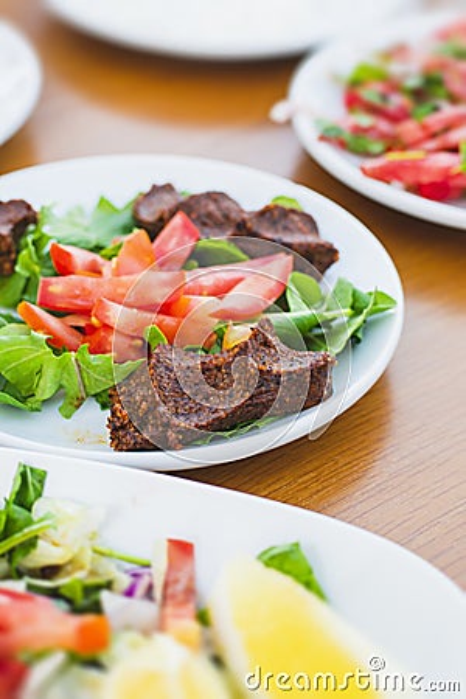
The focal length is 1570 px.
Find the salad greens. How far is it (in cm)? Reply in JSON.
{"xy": [292, 566], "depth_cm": 51.5}
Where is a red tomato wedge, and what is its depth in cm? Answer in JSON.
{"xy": [109, 289], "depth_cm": 63.3}
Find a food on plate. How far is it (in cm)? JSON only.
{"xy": [215, 390], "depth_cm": 59.1}
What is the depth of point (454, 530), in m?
0.575
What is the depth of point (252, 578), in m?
0.513
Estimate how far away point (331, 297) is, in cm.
65.3
